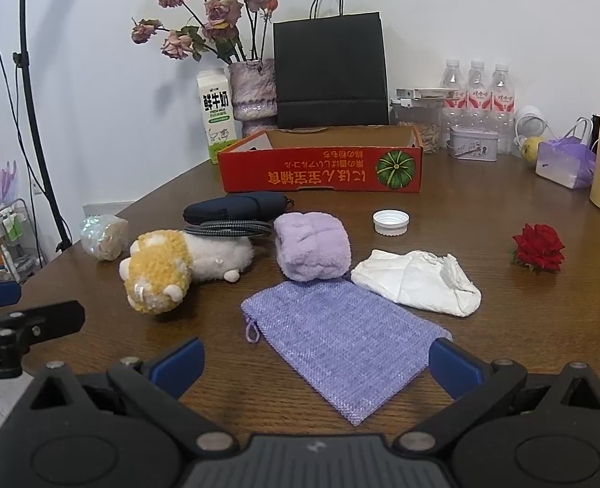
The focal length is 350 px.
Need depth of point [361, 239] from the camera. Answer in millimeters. The depth is 377 millimeters.
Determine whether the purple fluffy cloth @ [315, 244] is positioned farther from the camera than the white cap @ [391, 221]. no
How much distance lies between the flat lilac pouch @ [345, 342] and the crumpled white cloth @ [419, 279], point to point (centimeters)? Close to 9.1 centimeters.
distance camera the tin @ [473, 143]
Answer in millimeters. Roughly 645 millimeters.
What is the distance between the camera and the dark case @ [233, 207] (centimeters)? 39.1 centimeters or so.
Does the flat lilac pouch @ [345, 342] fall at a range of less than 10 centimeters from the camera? no
